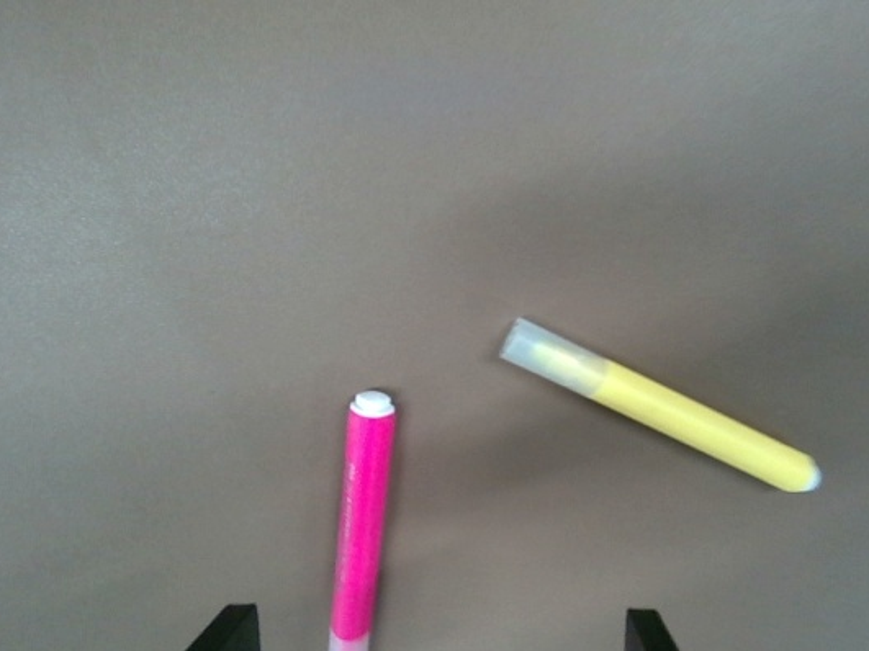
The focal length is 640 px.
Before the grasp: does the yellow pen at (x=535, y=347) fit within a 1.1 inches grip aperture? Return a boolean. true
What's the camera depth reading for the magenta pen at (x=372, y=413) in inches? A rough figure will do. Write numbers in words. nine inches
